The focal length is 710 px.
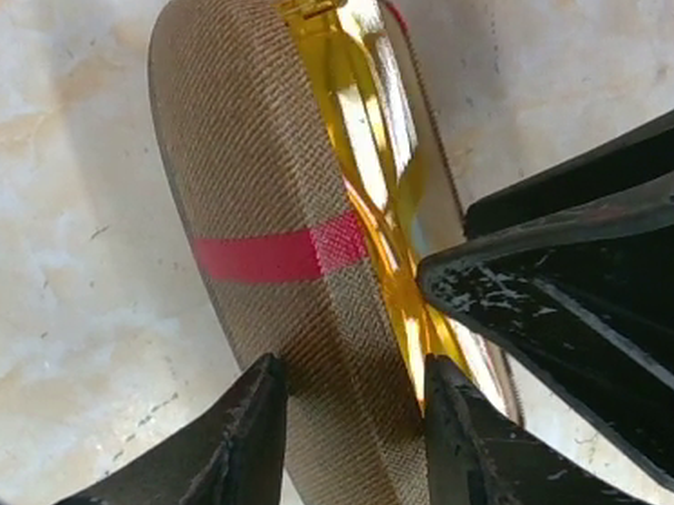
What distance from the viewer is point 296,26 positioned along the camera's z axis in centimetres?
16.3

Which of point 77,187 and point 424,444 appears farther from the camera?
point 77,187

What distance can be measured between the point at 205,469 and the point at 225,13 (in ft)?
0.276

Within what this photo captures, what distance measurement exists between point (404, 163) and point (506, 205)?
31 millimetres

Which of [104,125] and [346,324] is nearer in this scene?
[346,324]

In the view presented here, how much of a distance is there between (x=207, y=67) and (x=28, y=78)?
2.78 inches

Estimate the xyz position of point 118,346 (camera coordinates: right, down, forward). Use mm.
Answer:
(-60, 26, 196)

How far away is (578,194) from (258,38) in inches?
3.48

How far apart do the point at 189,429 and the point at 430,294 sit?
3.50 inches

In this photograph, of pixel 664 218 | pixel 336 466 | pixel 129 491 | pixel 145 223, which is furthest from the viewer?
pixel 145 223

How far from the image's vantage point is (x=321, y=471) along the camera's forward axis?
0.484 ft

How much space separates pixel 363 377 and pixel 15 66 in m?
0.119

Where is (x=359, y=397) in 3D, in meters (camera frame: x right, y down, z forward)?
(0.004, 0.028, 0.136)

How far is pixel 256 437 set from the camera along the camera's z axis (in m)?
0.102

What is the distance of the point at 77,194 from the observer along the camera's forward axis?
0.188 m

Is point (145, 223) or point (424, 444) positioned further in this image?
point (145, 223)

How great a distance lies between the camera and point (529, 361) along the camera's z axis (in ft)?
0.536

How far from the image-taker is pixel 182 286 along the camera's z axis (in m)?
0.200

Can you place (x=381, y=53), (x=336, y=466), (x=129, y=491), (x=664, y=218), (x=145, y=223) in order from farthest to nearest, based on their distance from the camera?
(x=145, y=223) → (x=381, y=53) → (x=336, y=466) → (x=664, y=218) → (x=129, y=491)

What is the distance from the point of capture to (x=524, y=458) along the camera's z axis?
0.291ft

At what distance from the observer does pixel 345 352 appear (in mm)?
135

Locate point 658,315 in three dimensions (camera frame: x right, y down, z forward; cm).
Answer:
(6.4, 1.3, 13.9)

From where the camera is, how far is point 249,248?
0.459 feet
